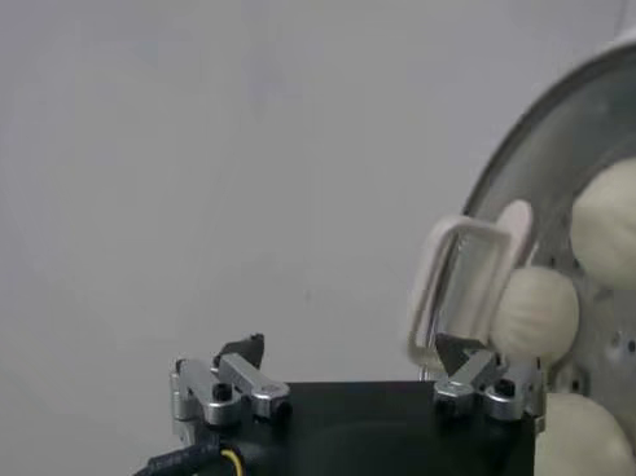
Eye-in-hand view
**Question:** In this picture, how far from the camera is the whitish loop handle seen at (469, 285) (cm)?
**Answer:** 35.1 cm.

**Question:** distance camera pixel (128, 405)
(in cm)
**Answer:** 55.8 cm.

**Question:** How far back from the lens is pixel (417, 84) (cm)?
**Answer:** 55.5 cm.

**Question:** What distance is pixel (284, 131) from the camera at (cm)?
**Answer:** 55.1 cm.

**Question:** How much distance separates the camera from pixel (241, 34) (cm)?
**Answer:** 54.5 cm.

